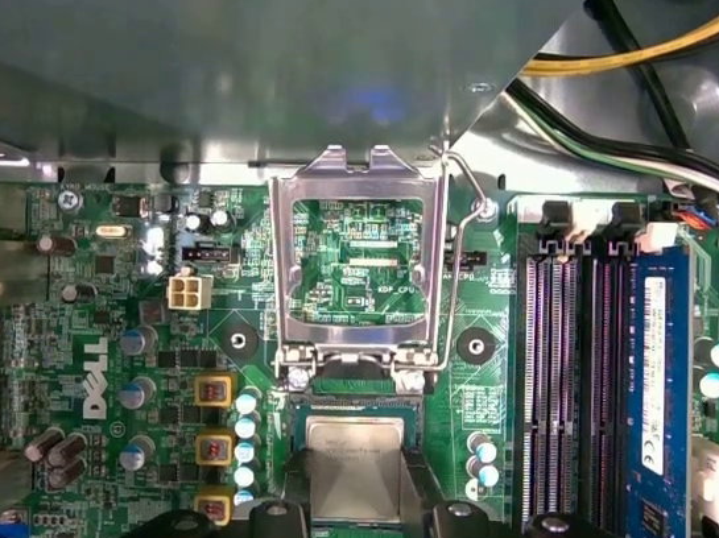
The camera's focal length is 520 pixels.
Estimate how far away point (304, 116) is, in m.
0.12
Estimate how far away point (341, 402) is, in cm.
16.3
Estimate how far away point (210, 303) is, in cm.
16.7
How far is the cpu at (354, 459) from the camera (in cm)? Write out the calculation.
True span ≈ 3.2 cm
Edges: (352, 521), (356, 418)
Apparent span = √((356 − 352)² + (521 − 418)²) = 103 px
Distance = focal length × true span / apparent span = 520 × 3.2 / 103 = 16.2 cm
